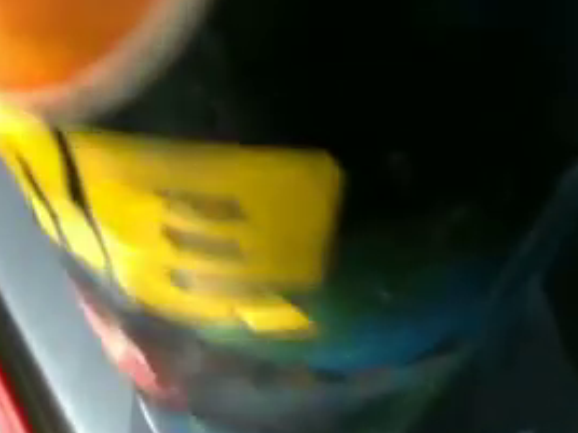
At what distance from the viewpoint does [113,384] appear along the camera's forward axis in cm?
18.1

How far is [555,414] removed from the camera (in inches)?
7.08

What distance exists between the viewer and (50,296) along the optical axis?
0.189 m

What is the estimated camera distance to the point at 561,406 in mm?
181

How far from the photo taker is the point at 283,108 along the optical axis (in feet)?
0.176

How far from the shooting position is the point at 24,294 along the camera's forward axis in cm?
19.0
